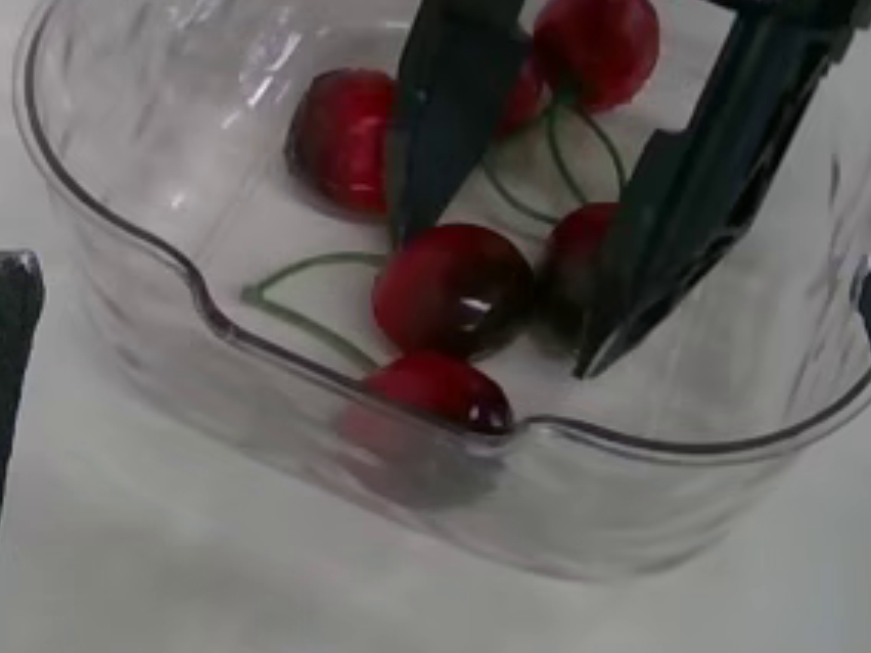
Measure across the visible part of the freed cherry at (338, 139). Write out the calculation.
Real size ≈ 2.9 cm
Edge pixels: (335, 205), (343, 71)
Size in pixels = √((343 - 335)² + (205 - 71)²) = 134 px
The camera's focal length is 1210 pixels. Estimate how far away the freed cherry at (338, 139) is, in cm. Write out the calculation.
Distance = focal length · real size / size in pixels = 1210 · 2.9 / 134 = 26.2 cm
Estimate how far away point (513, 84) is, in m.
0.260
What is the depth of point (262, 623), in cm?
22.1
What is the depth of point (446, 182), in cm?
25.3
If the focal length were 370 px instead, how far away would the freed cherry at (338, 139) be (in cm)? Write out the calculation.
Distance = focal length · real size / size in pixels = 370 · 2.9 / 134 = 8.0 cm
